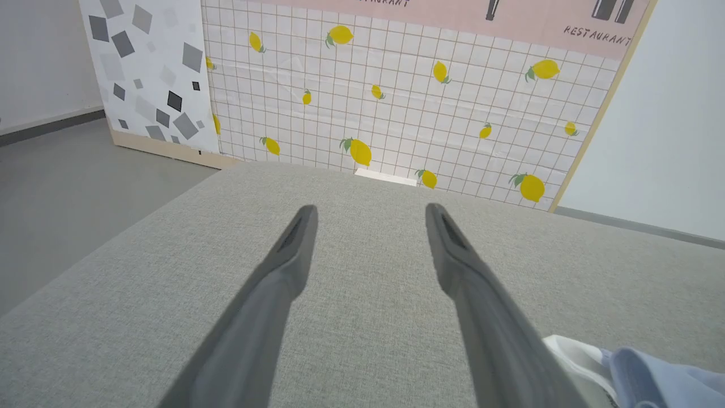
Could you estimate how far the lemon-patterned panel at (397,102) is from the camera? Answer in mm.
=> Its depth is about 887 mm.
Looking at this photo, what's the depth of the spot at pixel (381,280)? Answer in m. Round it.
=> Close to 0.27 m.
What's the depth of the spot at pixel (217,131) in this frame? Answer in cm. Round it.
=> Roughly 109 cm from the viewpoint.
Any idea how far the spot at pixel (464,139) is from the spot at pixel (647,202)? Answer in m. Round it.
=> Around 0.84 m, point to point.
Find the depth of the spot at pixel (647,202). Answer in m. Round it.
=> That's 1.04 m.
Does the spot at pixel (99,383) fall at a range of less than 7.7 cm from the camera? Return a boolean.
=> False
